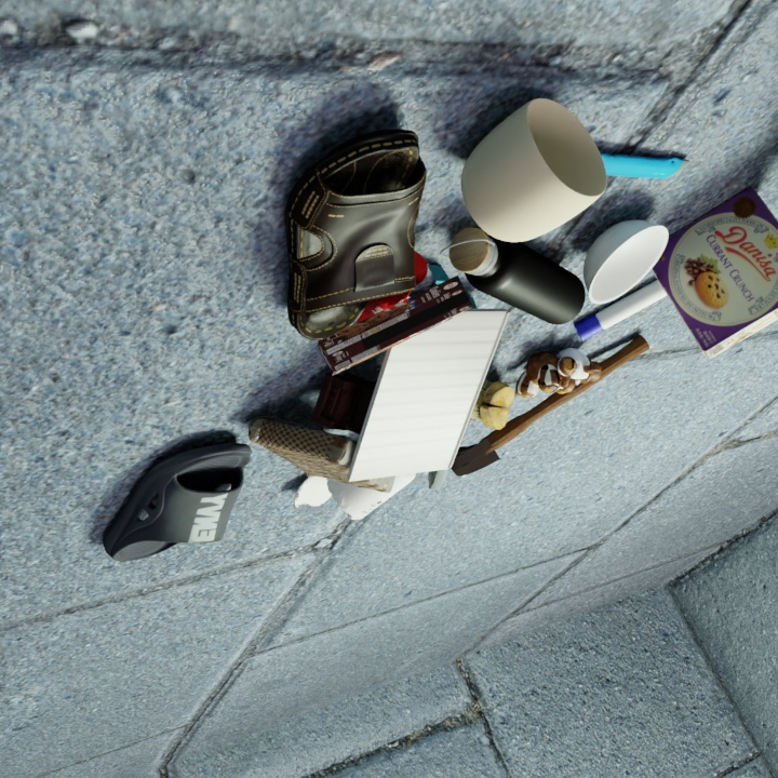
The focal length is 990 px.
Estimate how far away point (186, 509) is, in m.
1.116
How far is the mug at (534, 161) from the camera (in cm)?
83.9
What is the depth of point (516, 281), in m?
0.974
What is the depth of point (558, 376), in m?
1.266
